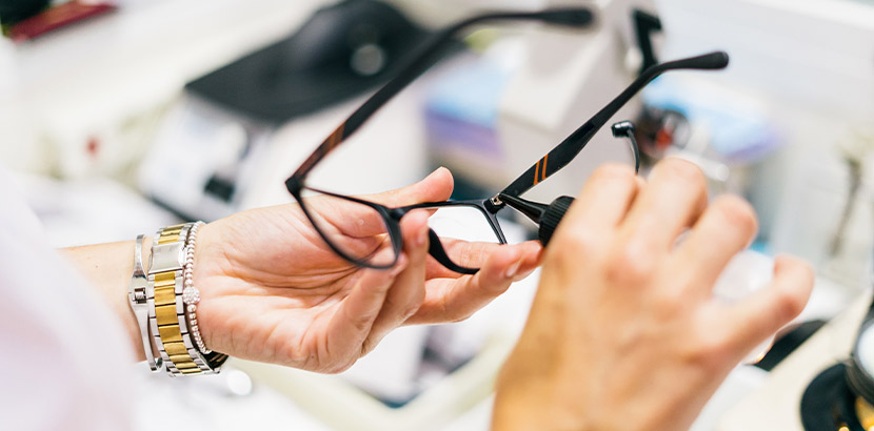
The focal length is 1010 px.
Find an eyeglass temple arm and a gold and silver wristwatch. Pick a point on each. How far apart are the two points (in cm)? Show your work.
Eyeglass temple arm: at (426, 62), depth ≈ 38.5 cm
Gold and silver wristwatch: at (176, 304), depth ≈ 42.8 cm
Gap in the image plane ≈ 14.3 cm
Depth gap = 42.8 - 38.5 = 4.3 cm
Straight-line distance = sqrt(gap in the image plane^2 + depth gap^2) = sqrt(14.3^2 + 4.3^2) = 14.9 cm
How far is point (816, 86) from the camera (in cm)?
63.2
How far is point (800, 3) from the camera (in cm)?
61.8
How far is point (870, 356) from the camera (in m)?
0.44
